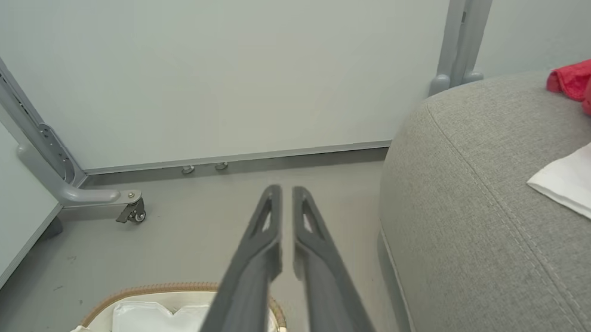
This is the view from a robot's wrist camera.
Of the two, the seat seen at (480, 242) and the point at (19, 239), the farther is the point at (19, 239).
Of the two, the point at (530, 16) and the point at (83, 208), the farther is the point at (83, 208).
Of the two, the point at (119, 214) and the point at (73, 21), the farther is the point at (119, 214).
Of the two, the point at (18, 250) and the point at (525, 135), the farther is the point at (18, 250).
